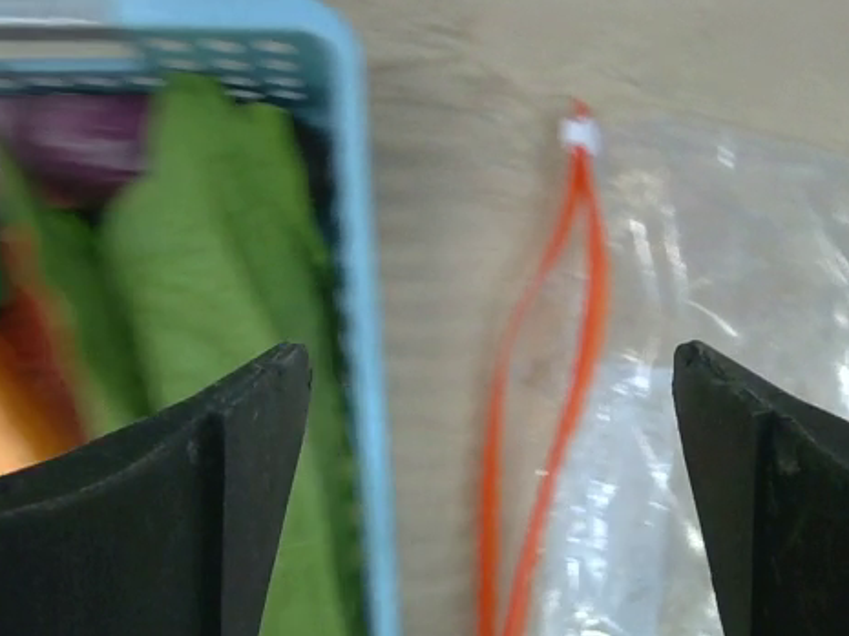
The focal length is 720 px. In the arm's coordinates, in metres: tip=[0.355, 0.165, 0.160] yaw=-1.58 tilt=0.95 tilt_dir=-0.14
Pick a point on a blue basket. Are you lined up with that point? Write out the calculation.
Blue basket: pixel (274, 46)
Spot straight below the gripper: (428, 334)
Offset right in the image ~ -0.052 m
Offset up in the image ~ 0.086 m
Image right, in the arm's axes = (cos(yaw), sin(yaw)) = (cos(-1.58), sin(-1.58)) = (-0.009, -1.000)
Image up, in the arm's axes = (-sin(yaw), cos(yaw)) = (1.000, -0.009)
Move = offset right * image right + offset up * image up = -0.052 * (-0.009, -1.000) + 0.086 * (1.000, -0.009) = (0.086, 0.051) m
New position = tip + move = (0.355, 0.165) + (0.086, 0.051) = (0.441, 0.216) m
Length of the move = sqrt(0.086**2 + 0.051**2) = 0.100 m
Lined up (within 0.02 m)? 0.100 >= 0.02, so no
